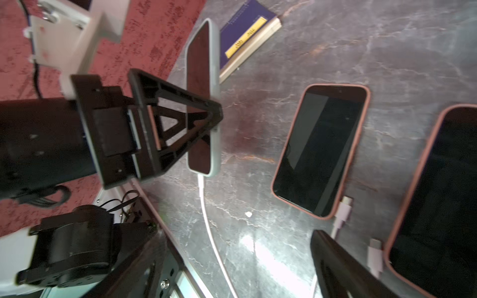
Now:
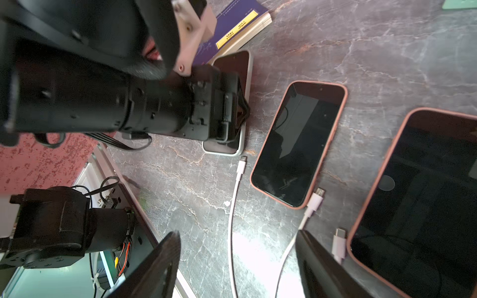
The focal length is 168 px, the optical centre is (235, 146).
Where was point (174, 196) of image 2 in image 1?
[193, 208]
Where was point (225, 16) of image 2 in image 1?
[232, 25]
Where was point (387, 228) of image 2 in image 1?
[430, 238]
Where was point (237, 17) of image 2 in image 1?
[245, 25]
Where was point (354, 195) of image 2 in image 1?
[387, 202]
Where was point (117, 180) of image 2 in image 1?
[137, 194]
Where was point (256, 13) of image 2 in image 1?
[264, 19]
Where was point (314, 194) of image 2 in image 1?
[341, 203]
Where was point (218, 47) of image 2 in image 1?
[228, 56]
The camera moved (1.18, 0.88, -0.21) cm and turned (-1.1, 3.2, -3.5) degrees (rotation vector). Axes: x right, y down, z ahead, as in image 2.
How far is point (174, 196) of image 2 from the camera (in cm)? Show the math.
In image 1: (193, 208)
Lens distortion: small
Corrected for the turn = (193, 208) rotated by (1.1, -3.2, 3.5) degrees = (180, 202)
Parallax in x = 180 - 174 = 6 px, too small to triangulate
Depth ~ 28.7 cm
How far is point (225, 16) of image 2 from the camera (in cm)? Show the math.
In image 1: (232, 25)
Lens distortion: small, but non-square pixels can throw off triangulation
Depth ~ 37.2 cm
